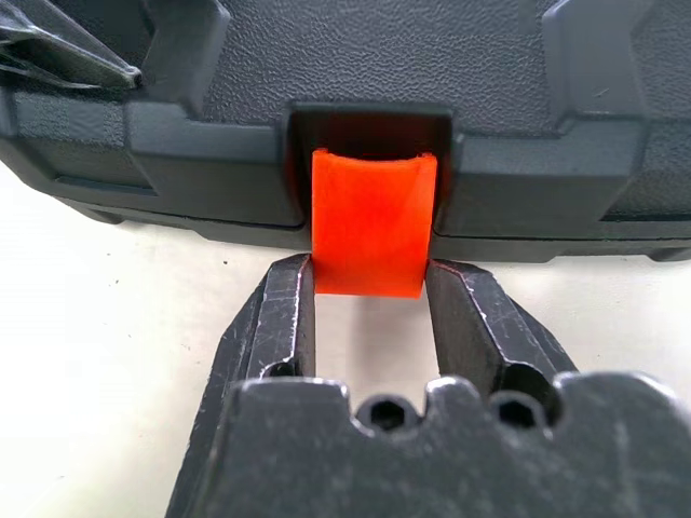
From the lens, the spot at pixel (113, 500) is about 0.12 meters away.
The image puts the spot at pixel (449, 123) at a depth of 0.08 meters.
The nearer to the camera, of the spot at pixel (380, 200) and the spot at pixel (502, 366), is the spot at pixel (502, 366).
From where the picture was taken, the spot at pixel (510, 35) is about 0.09 meters away.
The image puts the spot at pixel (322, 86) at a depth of 0.09 meters.
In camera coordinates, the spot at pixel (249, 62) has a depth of 0.09 meters.
